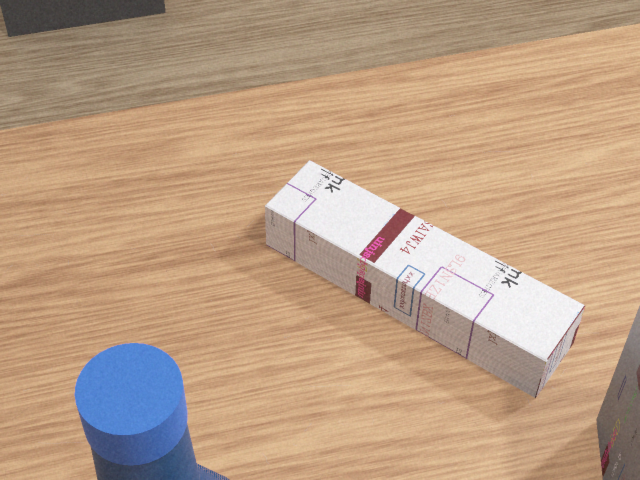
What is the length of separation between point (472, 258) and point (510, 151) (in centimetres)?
13.7

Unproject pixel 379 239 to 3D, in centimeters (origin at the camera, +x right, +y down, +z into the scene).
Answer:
(3.6, 0.0, 69.6)

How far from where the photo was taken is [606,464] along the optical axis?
63.2 cm

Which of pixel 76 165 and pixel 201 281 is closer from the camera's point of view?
pixel 201 281

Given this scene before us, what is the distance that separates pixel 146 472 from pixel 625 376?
33.6cm

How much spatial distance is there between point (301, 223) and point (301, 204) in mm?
15

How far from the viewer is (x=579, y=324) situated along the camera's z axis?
0.682 m

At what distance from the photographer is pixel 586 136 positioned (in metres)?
0.807

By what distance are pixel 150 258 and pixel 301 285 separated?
98 mm

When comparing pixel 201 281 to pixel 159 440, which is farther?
pixel 201 281

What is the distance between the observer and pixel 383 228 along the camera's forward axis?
70.1cm

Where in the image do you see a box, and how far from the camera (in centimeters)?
(424,277), 67.8 centimeters

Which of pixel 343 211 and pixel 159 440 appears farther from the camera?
pixel 343 211

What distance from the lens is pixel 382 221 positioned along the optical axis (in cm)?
70.5

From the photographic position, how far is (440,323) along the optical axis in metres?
0.681

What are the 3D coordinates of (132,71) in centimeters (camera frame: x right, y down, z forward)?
(-35.7, -32.1, 222.2)

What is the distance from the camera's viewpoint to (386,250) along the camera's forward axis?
69.1 centimetres

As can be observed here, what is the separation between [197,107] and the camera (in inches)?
32.34
